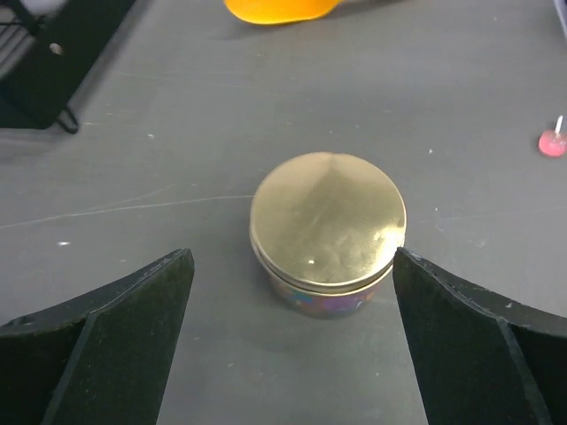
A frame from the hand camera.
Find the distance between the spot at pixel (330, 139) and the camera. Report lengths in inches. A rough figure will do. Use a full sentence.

The z-distance from the camera to the spot at pixel (330, 139) is 12 inches.

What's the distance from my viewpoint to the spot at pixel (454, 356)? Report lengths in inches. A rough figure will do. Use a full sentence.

The spot at pixel (454, 356) has a depth from the camera of 3 inches.

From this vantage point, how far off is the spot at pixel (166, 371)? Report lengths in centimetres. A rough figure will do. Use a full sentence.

In camera coordinates, the spot at pixel (166, 371) has a depth of 12 centimetres.

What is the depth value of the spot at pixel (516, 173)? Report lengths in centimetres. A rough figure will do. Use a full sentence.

From the viewpoint of this photo, the spot at pixel (516, 173) is 27 centimetres away.

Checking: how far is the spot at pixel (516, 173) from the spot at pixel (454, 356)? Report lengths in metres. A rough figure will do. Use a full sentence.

Going straight from the spot at pixel (516, 173) to the spot at pixel (454, 356) covers 0.24 metres.

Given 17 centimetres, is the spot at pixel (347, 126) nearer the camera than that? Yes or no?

No

